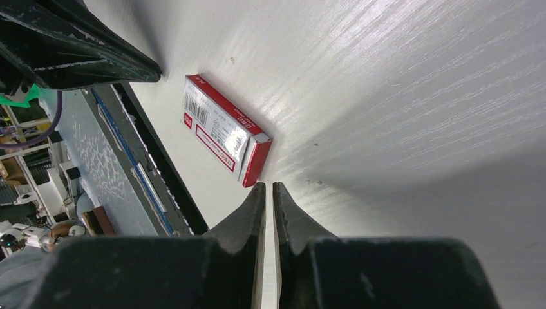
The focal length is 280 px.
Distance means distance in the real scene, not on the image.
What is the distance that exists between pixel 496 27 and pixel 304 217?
0.08m

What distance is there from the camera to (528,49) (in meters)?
0.07

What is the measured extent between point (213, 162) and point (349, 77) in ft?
0.44

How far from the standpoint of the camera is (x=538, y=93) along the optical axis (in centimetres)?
7.7

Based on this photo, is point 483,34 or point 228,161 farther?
point 228,161

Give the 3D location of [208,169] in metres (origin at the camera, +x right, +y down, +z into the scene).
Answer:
(-0.051, 0.011, 0.226)

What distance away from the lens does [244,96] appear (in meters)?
0.16

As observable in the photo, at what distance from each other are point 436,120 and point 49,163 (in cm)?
403.0

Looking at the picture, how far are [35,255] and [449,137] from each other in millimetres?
1018

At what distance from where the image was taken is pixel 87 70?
209 millimetres

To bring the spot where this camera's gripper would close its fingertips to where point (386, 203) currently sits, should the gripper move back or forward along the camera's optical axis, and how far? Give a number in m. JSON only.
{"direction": "back", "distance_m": 0.027}

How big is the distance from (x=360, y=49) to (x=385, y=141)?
38 mm

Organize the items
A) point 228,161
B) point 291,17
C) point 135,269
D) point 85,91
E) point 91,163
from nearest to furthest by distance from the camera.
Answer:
1. point 135,269
2. point 291,17
3. point 228,161
4. point 85,91
5. point 91,163

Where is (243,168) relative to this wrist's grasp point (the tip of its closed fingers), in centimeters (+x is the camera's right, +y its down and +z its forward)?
(-1.6, -0.9, 2.1)

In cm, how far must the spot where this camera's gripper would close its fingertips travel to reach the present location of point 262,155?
2.2

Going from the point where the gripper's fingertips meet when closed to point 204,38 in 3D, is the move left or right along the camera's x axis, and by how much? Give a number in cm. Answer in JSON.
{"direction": "left", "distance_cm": 4.0}

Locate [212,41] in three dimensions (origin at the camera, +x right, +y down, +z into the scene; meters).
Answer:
(-0.035, -0.068, 0.166)

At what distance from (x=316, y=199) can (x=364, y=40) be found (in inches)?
3.27

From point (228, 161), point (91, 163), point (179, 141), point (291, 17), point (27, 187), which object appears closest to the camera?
point (291, 17)

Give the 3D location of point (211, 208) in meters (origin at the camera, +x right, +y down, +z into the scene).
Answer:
(-0.054, 0.048, 0.250)

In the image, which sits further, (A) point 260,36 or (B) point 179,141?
(B) point 179,141

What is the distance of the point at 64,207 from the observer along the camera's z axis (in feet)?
2.88

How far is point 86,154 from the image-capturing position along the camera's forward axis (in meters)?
0.56

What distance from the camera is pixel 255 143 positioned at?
155mm

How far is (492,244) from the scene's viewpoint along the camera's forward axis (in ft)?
0.32

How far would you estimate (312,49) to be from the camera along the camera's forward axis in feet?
0.40

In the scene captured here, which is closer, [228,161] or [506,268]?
[506,268]
